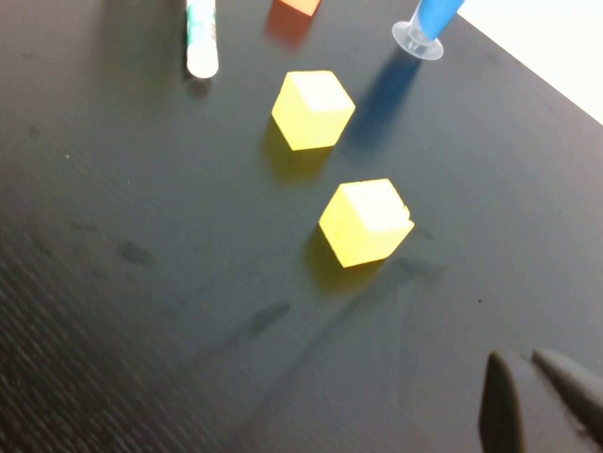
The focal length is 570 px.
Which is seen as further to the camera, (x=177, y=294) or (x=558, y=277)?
(x=558, y=277)

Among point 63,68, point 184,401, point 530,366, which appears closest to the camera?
point 530,366

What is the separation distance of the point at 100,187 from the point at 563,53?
0.486 meters

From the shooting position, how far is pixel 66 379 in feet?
0.810

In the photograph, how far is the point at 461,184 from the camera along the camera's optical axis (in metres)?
0.429

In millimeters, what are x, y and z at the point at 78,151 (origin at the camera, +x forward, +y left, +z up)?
(320, 120, 45)

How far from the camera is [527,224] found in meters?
0.429

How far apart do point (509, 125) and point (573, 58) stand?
14.4 cm

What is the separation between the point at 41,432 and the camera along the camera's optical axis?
9.14 inches

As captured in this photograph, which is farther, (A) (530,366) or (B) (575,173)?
(B) (575,173)

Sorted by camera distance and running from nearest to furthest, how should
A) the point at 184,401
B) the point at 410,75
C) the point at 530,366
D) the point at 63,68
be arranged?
the point at 530,366
the point at 184,401
the point at 63,68
the point at 410,75

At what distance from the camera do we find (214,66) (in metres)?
0.394

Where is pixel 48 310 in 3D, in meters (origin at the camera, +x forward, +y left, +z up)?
(0.262, 0.112, -0.036)

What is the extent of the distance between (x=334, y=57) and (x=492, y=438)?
0.409 metres

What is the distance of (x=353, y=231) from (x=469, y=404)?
0.115 m

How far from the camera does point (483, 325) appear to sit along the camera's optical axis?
0.354m

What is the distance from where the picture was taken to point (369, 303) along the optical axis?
33.2 cm

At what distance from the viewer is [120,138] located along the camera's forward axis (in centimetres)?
33.6

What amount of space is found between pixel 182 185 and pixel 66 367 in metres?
0.124

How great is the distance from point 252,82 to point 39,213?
0.184 meters

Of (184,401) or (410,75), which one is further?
(410,75)

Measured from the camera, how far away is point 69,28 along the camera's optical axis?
0.374 meters

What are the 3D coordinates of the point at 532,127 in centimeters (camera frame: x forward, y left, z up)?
(51.1, -21.3, 9.4)
